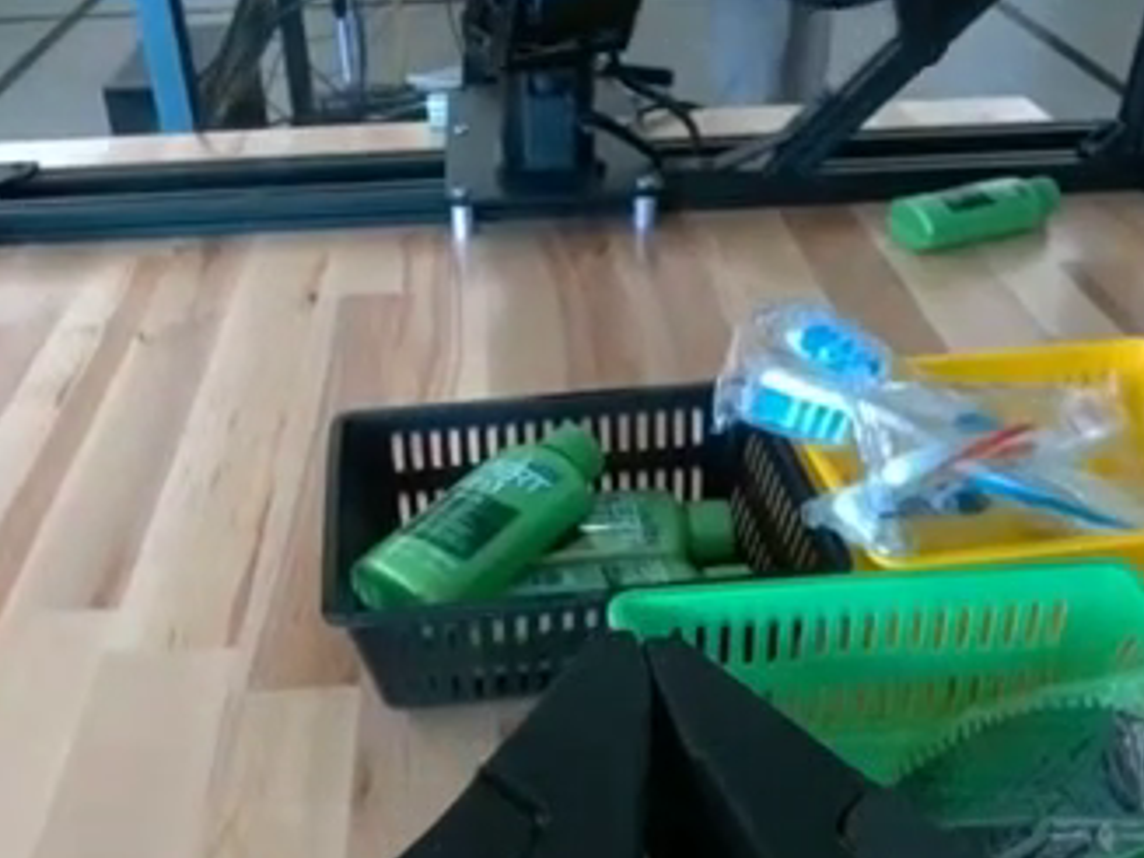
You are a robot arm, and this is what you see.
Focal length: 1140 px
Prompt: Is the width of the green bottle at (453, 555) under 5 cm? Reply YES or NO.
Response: YES.

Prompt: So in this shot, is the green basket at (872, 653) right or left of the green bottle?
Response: right

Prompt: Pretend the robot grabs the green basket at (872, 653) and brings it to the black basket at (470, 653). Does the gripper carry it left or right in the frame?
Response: left

